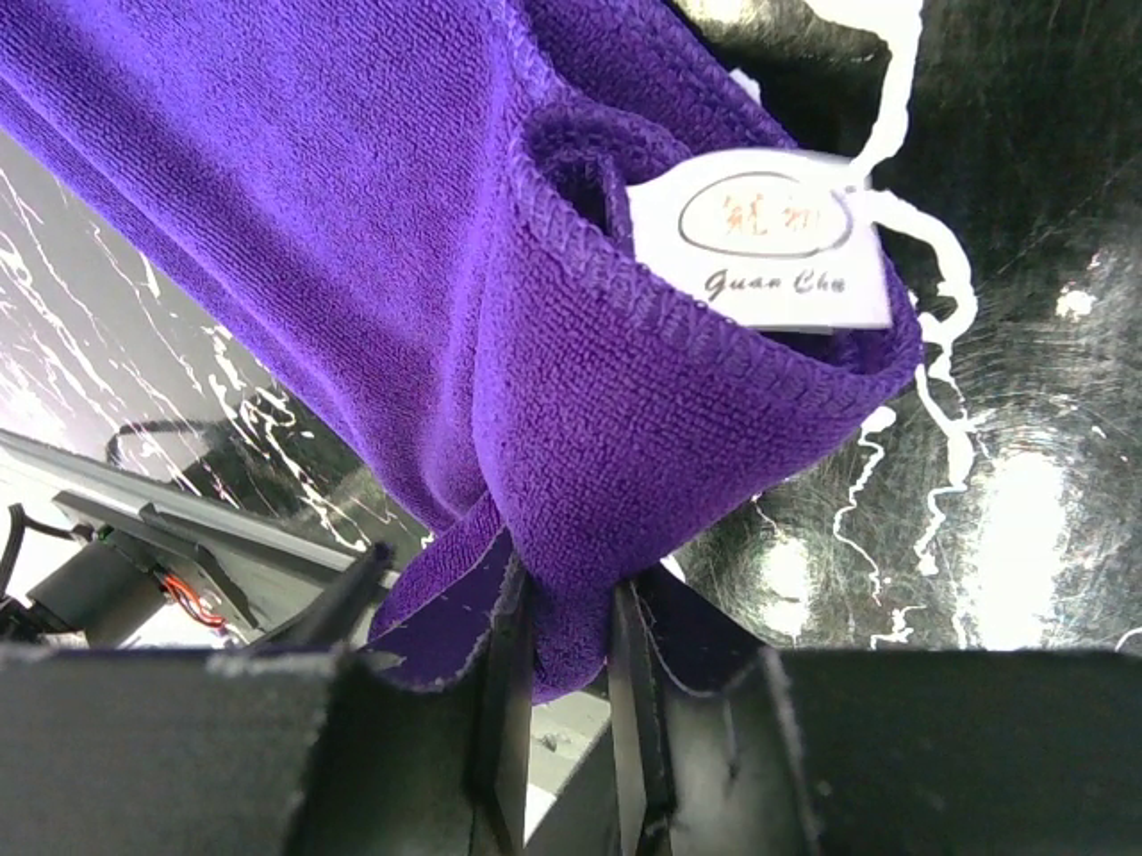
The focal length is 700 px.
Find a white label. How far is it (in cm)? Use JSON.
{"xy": [752, 230], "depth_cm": 9.2}
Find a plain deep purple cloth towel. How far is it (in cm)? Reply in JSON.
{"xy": [379, 182], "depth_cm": 14.3}
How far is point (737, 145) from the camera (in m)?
0.101
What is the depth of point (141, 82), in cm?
15.6
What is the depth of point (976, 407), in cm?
11.4
